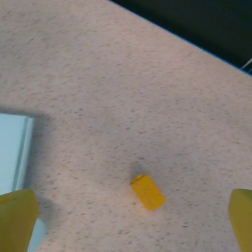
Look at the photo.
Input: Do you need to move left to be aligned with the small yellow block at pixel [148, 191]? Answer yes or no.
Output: No.
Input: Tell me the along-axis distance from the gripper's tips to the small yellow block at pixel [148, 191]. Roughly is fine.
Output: 12 cm.
